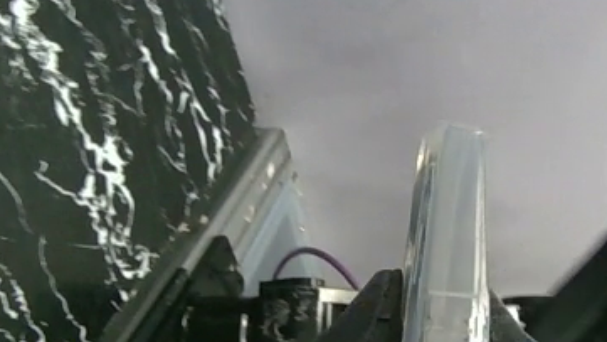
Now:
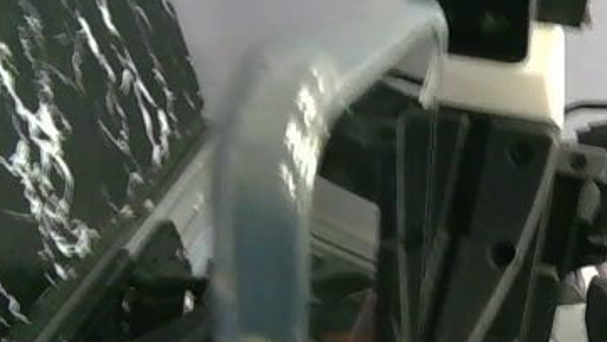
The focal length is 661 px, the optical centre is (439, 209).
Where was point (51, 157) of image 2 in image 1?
[116, 187]
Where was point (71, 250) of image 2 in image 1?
[134, 275]
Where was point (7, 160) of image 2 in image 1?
[77, 195]
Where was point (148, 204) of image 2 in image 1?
[203, 220]
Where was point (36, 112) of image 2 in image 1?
[102, 144]
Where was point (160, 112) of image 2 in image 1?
[214, 128]
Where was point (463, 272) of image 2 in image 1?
moved
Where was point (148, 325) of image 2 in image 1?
out of view
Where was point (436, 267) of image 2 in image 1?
moved
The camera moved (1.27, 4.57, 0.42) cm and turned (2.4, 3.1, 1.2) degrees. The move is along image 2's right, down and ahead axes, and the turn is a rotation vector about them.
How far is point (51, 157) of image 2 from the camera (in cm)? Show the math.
In image 1: (116, 187)
Lens distortion: small
Corrected for the turn = (116, 187) rotated by (-2.4, -3.1, -1.2) degrees = (70, 222)
Shift in y = 222 - 157 = 65 px
Pixels from centre = 222 - 209 = 13 px
Depth = (focal length * move down - pixels from centre * move ahead) / shift = (661 * 4.57 - 13 * 0.42) / 65 = (3020.77 - 5.46) / 65 = 3015.31 / 65 = 46.4 cm
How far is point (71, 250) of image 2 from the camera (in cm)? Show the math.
In image 1: (134, 275)
Lens distortion: small
Corrected for the turn = (134, 275) rotated by (-2.4, -3.1, -1.2) degrees = (89, 312)
Shift in y = 312 - 250 = 62 px
Pixels from centre = 312 - 209 = 103 px
Depth = (focal length * move down - pixels from centre * move ahead) / shift = (661 * 4.57 - 103 * 0.42) / 62 = (3020.77 - 43.26) / 62 = 2977.51 / 62 = 48.0 cm
